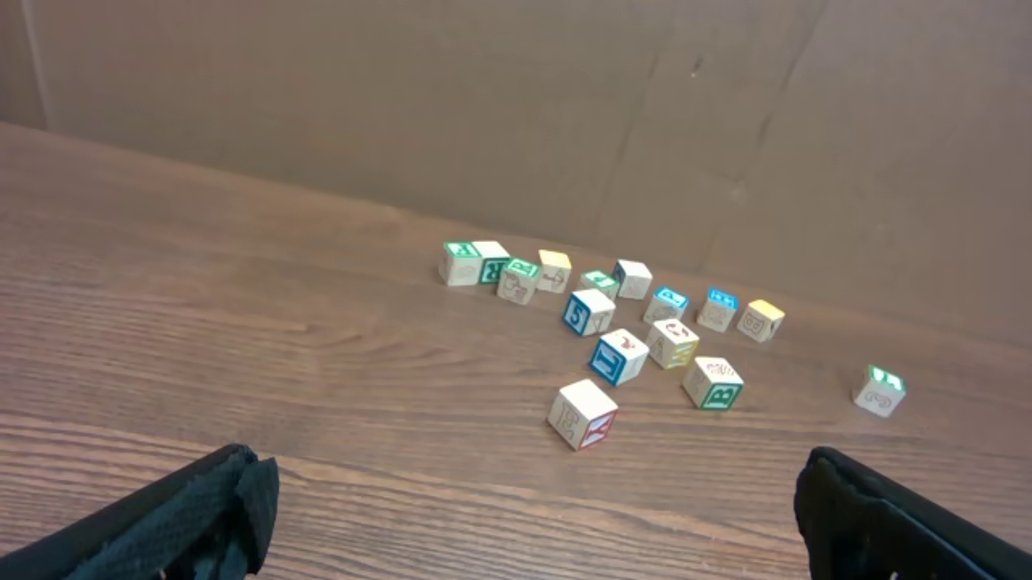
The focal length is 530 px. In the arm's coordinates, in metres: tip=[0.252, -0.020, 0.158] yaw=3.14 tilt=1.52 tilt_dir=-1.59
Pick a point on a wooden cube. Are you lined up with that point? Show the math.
Wooden cube: at (589, 313)
Going straight down, the gripper lands: below the picture
Error right in the picture ≈ 0.102 m
Error up in the picture ≈ 0.323 m
Picture right, in the arm's axes = (cos(yaw), sin(yaw)) = (cos(3.14), sin(3.14)) = (-1.000, 0.002)
Picture up, in the arm's axes = (-sin(yaw), cos(yaw)) = (-0.002, -1.000)
Move = error right × picture right + error up × picture up = 0.102 × (-1.000, 0.002) + 0.323 × (-0.002, -1.000) = (-0.103, -0.323) m
Goal = tip + move = (0.252, -0.020) + (-0.103, -0.323) = (0.149, -0.343) m
Distance to move = √((-0.103)² + (-0.323)²) = 0.339 m
Lined up (within 0.02 m)? 0.339 ≥ 0.02, so no
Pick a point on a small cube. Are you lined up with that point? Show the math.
Small cube: at (582, 416)
Going straight down, the gripper lands: below the picture
Error right in the picture ≈ 0.081 m
Error up in the picture ≈ 0.187 m
Picture right, in the arm's axes = (cos(yaw), sin(yaw)) = (cos(3.14), sin(3.14)) = (-1.000, 0.002)
Picture up, in the arm's axes = (-sin(yaw), cos(yaw)) = (-0.002, -1.000)
Move = error right × picture right + error up × picture up = 0.081 × (-1.000, 0.002) + 0.187 × (-0.002, -1.000) = (-0.081, -0.187) m
Goal = tip + move = (0.252, -0.020) + (-0.081, -0.187) = (0.171, -0.207) m
Distance to move = √((-0.081)² + (-0.187)²) = 0.204 m
Lined up (within 0.02 m)? 0.204 ≥ 0.02, so no
